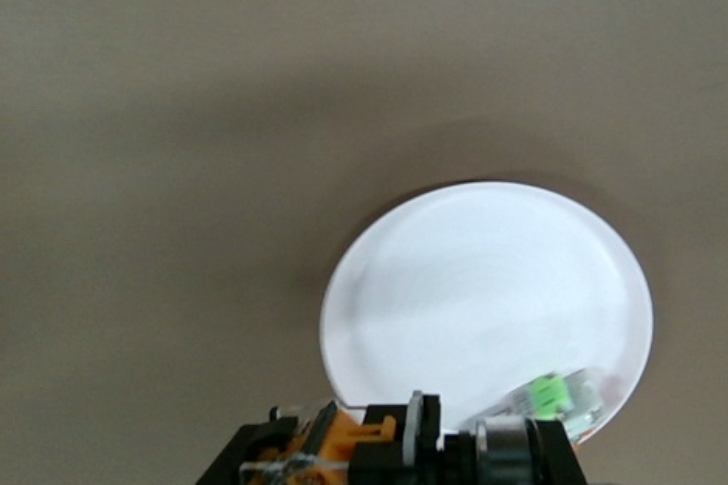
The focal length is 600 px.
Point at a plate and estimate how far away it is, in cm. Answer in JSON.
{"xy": [483, 289], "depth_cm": 34.2}
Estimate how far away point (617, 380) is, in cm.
35.3
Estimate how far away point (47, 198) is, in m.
0.328
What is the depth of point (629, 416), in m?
0.377
